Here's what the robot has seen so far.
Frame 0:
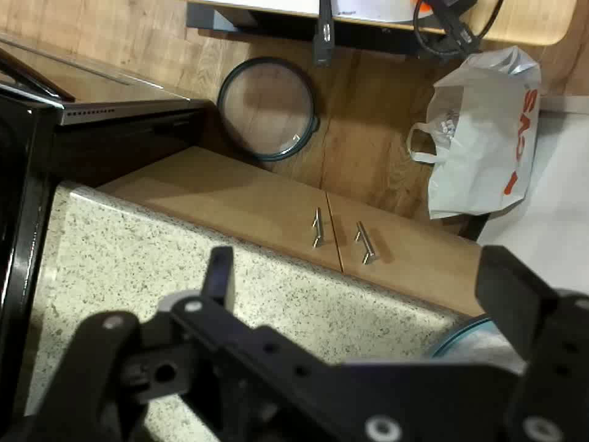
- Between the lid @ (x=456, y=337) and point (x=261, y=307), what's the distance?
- Straight line: 0.252 meters.
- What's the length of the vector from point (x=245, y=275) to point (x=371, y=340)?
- Straight line: 0.188 meters.
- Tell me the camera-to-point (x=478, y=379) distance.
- I'd estimate 0.094 meters.
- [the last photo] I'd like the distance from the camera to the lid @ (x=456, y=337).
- It's 0.583 meters away.
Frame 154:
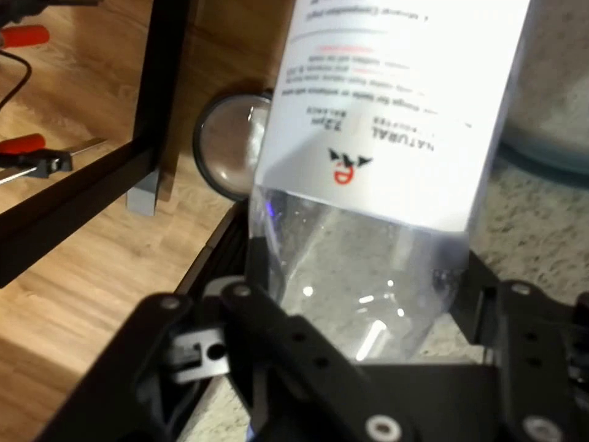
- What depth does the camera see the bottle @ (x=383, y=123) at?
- It's roughly 0.129 meters from the lens.
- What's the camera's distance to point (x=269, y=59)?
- Its depth is about 1.109 meters.
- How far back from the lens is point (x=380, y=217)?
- Estimated at 0.132 meters.
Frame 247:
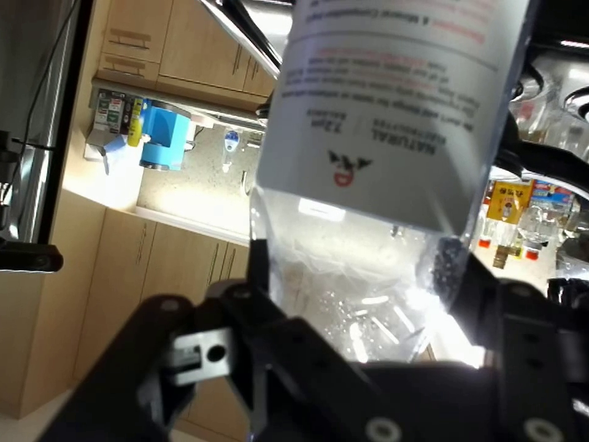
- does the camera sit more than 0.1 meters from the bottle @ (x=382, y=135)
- Yes.
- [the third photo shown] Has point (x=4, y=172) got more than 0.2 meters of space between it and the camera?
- Yes.
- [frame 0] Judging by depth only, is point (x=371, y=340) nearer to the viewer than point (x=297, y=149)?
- Yes.
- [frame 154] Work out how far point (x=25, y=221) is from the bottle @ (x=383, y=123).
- My estimate is 0.703 meters.
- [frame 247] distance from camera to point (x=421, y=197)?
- The camera is 0.138 meters from point (x=421, y=197).
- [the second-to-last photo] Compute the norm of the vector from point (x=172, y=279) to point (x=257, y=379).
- ~1.390 meters
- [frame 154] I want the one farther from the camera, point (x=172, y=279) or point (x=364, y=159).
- point (x=172, y=279)
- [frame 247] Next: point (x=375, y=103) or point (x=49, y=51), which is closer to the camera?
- I'd say point (x=375, y=103).
